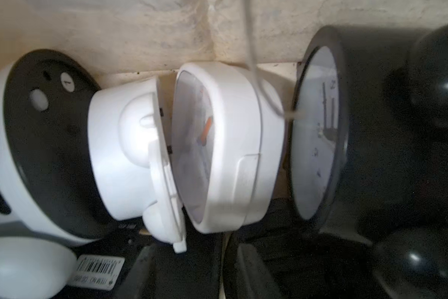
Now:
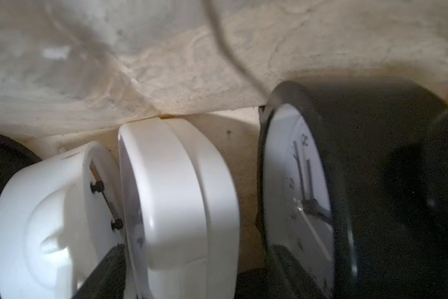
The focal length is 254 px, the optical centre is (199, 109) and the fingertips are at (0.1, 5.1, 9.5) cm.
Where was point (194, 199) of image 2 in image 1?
[254, 109]
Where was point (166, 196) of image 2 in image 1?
[232, 104]
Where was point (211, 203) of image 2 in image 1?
[264, 116]
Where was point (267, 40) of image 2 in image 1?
out of view
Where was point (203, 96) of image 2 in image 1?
[257, 37]
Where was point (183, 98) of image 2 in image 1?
[241, 35]
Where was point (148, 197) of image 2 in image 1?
[220, 103]
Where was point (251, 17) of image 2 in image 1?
out of view
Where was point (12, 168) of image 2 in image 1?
[87, 93]
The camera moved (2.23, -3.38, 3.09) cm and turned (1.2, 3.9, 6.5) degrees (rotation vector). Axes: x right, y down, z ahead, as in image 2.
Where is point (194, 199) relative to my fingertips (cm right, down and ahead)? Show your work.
Same point in image 1: (254, 109)
Lens distortion: small
Corrected for the turn = (254, 109) rotated by (-1.2, -3.9, -6.5) degrees = (236, 109)
Disparity in y = 109 − 199 = -90 px
Pixels from centre = 109 − 109 = 0 px
Depth = (focal length × move down − pixels from centre × move ahead) / disparity = (254 × (-3.38) − 0 × 3.09) / (-90) = (-858.52 − 0) / (-90) = -858.52 / (-90) = 9.5 cm
Right of the camera ≈ -0.2 cm
Down from the camera ≈ 3.1 cm
Offset = (right, down, depth) − fingertips = (-0.2, 3.1, 9.5) − (0.1, 5.1, 9.5) = (-0.3, -2.0, 0.0) cm
Between the fingers? maybe
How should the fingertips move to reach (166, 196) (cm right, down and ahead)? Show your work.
Same point in image 1: (232, 104)
Lens distortion: small
Corrected for the turn = (232, 104) rotated by (-1.2, -3.9, -6.5) degrees = (214, 107)
Disparity in y = 107 − 196 = -89 px
Pixels from centre = 107 − 109 = -2 px
Depth = (focal length × move down − pixels from centre × move ahead) / disparity = (254 × (-3.38) − (-2) × 3.09) / (-89) = (-858.52 − (-6.18)) / (-89) = -852.34 / (-89) = 9.6 cm
Right of the camera ≈ -1.2 cm
Down from the camera ≈ 3.0 cm
Offset = (right, down, depth) − fingertips = (-1.2, 3.0, 9.6) − (0.1, 5.1, 9.5) = (-1.3, -2.1, 0.1) cm
Between the fingers? maybe
